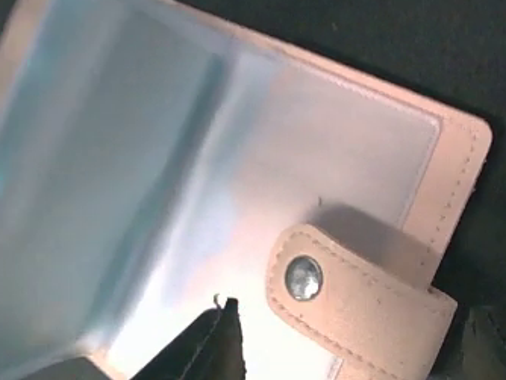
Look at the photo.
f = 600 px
1. On screen, is the tan leather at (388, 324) positioned down or up compared with the card holder at (165, 153)?
down
2. To end up at the card holder at (165, 153), should the tan leather be nudged left or right?
left
3. With the gripper fingers opening to 0.9 cm, is the tan leather too wide to fit between them?
yes
